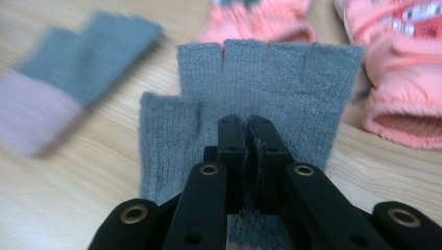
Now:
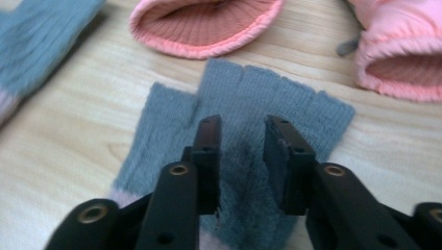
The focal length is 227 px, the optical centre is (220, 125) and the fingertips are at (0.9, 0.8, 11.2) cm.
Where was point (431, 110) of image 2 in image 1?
[420, 155]
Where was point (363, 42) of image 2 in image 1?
[372, 97]
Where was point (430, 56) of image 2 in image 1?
[421, 117]
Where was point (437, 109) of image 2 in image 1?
[425, 155]
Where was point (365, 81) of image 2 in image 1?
[370, 126]
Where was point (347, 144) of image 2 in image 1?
[353, 175]
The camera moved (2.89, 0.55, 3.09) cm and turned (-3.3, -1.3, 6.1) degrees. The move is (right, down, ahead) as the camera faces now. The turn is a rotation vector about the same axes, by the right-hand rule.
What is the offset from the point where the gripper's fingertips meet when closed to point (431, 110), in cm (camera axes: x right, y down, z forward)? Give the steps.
Match in image 1: (420, 155)
Lens distortion: small
With the camera's turn undone = (420, 155) rotated by (3.3, 1.3, -6.1) degrees = (430, 120)
Disparity in y = 120 − 110 = 10 px
Pixels from centre = 120 − 125 = -5 px
Depth = (focal length × move down − pixels from centre × move ahead) / disparity = (227 × 0.55 − (-5) × 3.09) / 10 = (124.85 − (-15.45)) / 10 = 140.3 / 10 = 14.0 cm
Right of the camera ≈ 13.2 cm
Down from the camera ≈ -0.9 cm
Offset = (right, down, depth) − fingertips = (13.2, -0.9, 14.0) − (0.9, 0.8, 11.2) = (12.3, -1.7, 2.8) cm
Would closing now pinch that exact spot? no
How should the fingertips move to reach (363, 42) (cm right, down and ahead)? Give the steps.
Match in image 1: (372, 97)
Lens distortion: small
With the camera's turn undone = (372, 97) rotated by (3.3, 1.3, -6.1) degrees = (377, 66)
Disparity in y = 66 − 42 = 24 px
Pixels from centre = 66 − 125 = -59 px
Depth = (focal length × move down − pixels from centre × move ahead) / disparity = (227 × 0.55 − (-59) × 3.09) / 24 = (124.85 − (-182.31)) / 24 = 307.16 / 24 = 12.8 cm
Right of the camera ≈ 8.2 cm
Down from the camera ≈ -4.8 cm
Offset = (right, down, depth) − fingertips = (8.2, -4.8, 12.8) − (0.9, 0.8, 11.2) = (7.3, -5.6, 1.6) cm
Would closing now pinch that exact spot? no
